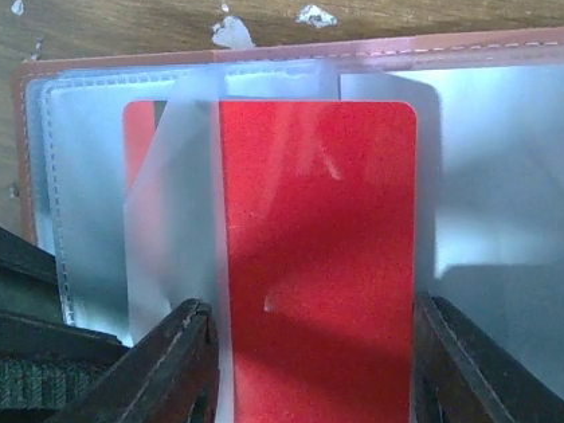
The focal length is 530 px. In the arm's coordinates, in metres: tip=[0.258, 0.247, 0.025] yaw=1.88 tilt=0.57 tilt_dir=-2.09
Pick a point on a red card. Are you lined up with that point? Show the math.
Red card: at (317, 172)
Where the gripper would land: (315, 327)
Gap right in the picture ≈ 0.001 m
Gap up in the picture ≈ 0.028 m
Picture right, in the arm's axes = (cos(yaw), sin(yaw)) = (cos(1.88), sin(1.88)) = (-0.304, 0.953)
Picture up, in the arm's axes = (-sin(yaw), cos(yaw)) = (-0.953, -0.304)
Move = gap right × picture right + gap up × picture up = 0.001 × (-0.304, 0.953) + 0.028 × (-0.953, -0.304) = (-0.027, -0.008) m
Goal = tip + move = (0.258, 0.247) + (-0.027, -0.008) = (0.231, 0.239) m
Distance to move = √((-0.027)² + (-0.008)²) = 0.028 m
Lined up (within 0.02 m)? 0.028 ≥ 0.02, so no
